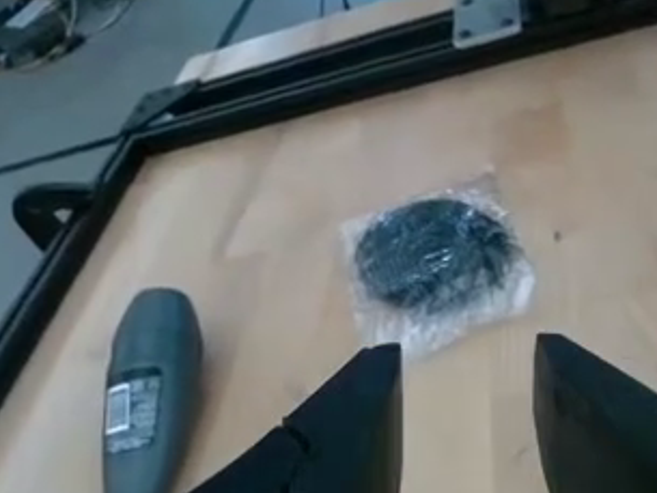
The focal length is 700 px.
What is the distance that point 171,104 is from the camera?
62.0 cm

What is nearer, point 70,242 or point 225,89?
point 70,242

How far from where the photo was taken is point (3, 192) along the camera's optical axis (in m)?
2.929

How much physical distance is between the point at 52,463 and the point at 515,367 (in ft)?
0.816

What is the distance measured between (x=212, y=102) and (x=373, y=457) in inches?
22.47

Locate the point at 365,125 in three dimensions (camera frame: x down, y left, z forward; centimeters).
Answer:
(-8.8, -2.7, 50.6)

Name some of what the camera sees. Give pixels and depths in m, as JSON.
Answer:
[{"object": "bottle", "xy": [151, 395], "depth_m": 0.342}]

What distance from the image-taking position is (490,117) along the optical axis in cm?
45.0

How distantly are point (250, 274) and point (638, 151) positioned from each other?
0.777 ft

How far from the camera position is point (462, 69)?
1.645 ft

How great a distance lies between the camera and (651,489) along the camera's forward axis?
6.4 centimetres

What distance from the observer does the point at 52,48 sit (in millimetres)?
4201

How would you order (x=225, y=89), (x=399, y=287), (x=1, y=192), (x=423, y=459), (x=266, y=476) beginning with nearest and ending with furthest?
(x=266, y=476) → (x=423, y=459) → (x=399, y=287) → (x=225, y=89) → (x=1, y=192)

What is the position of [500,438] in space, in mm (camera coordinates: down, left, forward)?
(79, -71, 282)

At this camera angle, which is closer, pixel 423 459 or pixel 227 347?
pixel 423 459

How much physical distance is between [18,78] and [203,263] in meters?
4.013

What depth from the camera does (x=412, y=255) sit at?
14.55 inches

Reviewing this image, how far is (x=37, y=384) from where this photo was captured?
17.43 inches
